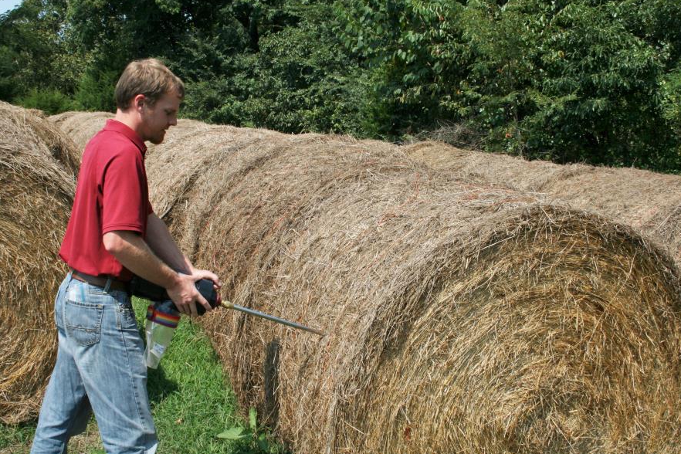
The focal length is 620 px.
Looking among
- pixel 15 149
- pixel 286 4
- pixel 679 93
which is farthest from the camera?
pixel 286 4

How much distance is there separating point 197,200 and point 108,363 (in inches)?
148

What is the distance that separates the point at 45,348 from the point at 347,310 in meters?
2.73

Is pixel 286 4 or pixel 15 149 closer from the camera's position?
pixel 15 149

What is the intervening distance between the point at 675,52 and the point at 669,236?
462 inches

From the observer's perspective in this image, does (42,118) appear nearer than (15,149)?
No

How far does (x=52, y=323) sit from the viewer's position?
4781mm

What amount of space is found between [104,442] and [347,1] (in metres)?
17.7

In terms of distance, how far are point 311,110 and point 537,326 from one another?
18.6 m

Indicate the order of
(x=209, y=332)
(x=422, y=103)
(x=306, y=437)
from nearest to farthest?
1. (x=306, y=437)
2. (x=209, y=332)
3. (x=422, y=103)

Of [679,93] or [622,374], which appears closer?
[622,374]

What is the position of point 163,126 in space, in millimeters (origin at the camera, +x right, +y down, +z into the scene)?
(-903, -514, 3171)

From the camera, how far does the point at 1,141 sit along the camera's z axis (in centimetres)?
465

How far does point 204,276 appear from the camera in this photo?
3346mm

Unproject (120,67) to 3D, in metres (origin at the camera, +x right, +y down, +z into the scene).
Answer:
(-10.88, -7.87, 30.66)

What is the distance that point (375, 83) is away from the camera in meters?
15.5

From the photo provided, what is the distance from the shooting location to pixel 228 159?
672 cm

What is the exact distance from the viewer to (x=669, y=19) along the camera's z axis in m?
13.3

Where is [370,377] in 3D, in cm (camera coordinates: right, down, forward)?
(15, 77, 318)

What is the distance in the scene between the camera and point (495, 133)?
12.9 metres

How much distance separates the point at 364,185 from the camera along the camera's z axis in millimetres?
4471

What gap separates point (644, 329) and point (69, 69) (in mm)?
45432

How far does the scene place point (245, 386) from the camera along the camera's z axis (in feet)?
14.8
